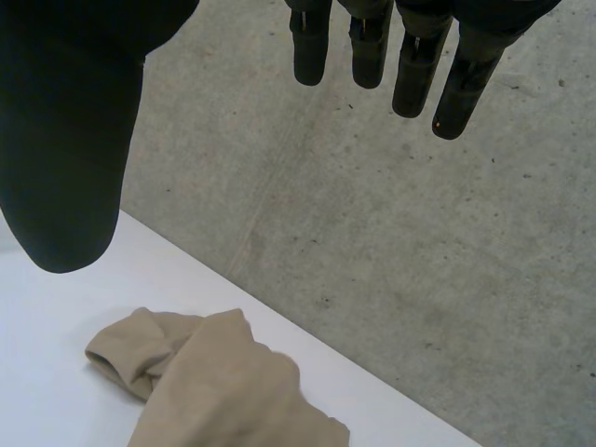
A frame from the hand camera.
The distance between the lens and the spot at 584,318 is 58.9 cm.
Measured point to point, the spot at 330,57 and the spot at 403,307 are 48.9 cm apart.
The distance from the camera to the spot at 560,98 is 58.0 cm.
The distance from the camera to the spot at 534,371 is 61.7 cm.
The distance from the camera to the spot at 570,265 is 59.1 cm.
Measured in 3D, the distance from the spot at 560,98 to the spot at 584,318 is 35.7 cm.
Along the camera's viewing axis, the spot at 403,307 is 67.8 cm out.
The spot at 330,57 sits 69.1 cm from the camera.
